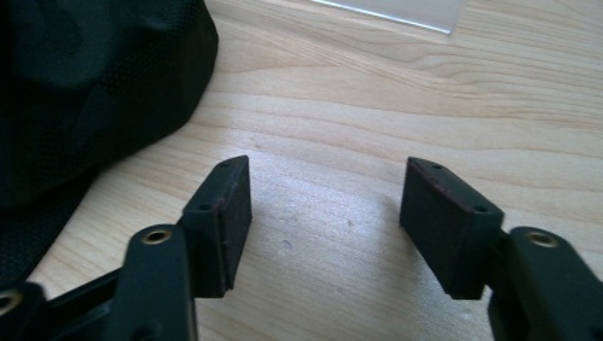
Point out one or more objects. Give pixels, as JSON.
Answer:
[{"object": "cap", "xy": [86, 85]}]

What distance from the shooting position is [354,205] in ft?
0.393

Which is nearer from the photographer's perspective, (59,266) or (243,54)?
(59,266)

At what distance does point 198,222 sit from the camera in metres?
0.067

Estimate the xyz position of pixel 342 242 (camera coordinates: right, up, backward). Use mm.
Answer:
(15, -26, -113)

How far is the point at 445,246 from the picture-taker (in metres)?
0.075

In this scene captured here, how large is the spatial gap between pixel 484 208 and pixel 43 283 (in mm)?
137

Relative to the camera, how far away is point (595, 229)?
4.54 inches

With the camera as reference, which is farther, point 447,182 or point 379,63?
point 379,63

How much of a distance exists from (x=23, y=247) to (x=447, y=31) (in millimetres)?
212

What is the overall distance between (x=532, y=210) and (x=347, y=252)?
7.4 cm

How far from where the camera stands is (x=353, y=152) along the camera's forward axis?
13.1cm

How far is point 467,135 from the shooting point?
13.6cm

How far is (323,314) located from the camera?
0.333 feet

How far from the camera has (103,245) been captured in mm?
112

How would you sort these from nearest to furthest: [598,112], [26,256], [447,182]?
[447,182], [26,256], [598,112]

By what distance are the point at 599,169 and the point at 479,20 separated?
0.098 meters

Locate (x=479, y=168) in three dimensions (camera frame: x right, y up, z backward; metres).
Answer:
(0.074, 0.001, -0.128)
